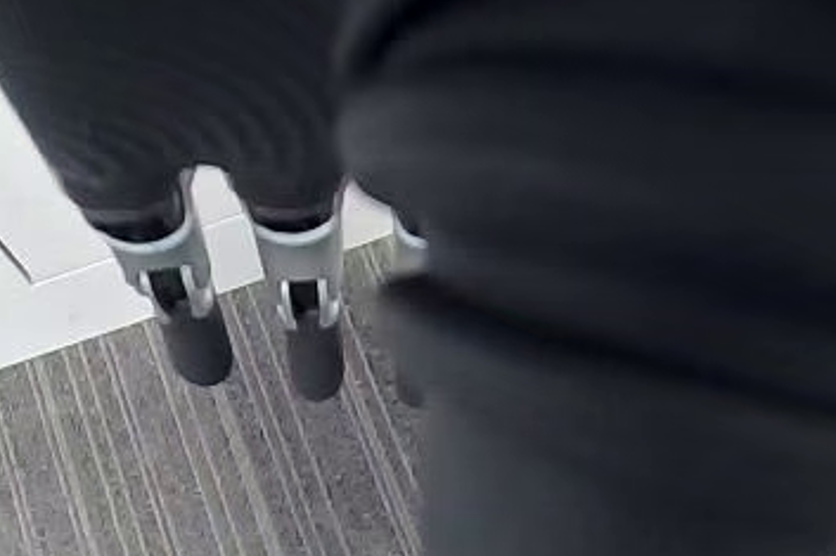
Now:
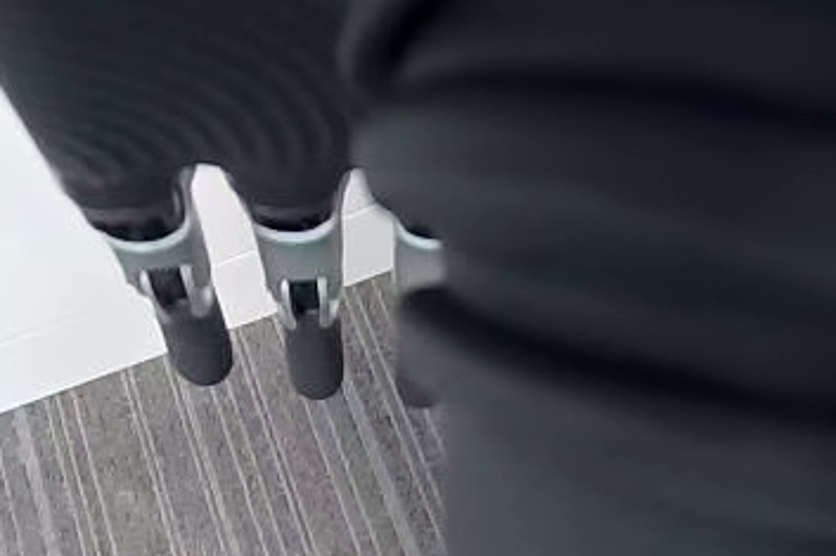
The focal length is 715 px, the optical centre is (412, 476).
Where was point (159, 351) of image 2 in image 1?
[26, 356]
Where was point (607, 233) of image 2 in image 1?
on the gripper
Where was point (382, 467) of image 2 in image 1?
[255, 483]
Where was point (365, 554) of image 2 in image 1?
out of view
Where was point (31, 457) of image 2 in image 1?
out of view
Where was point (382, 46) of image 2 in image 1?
on the gripper
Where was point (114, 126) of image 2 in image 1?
on the gripper
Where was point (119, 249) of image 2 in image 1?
on the gripper
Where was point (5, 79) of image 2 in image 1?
on the gripper
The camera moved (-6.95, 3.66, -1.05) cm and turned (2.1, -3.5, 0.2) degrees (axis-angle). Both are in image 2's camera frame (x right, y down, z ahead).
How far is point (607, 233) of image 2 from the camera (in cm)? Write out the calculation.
Match in image 1: it moves with the camera, so can't triangulate
Depth: about 4.9 cm
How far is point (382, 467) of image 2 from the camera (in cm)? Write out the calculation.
Match in image 1: (255, 483)
Lens distortion: small
Corrected for the turn = (255, 483) rotated by (-2.1, 3.5, -0.2) degrees = (300, 509)
Disparity in x = 300 - 382 = -82 px
Pixels from centre = 300 - 412 = -112 px
Depth = (focal length * move right - pixels from centre * move ahead) / disparity = (715 * (-6.95) - (-112) * (-1.05)) / (-82) = (-4969.25 - 117.6) / (-82) = -5086.85 / (-82) = 62.0 cm
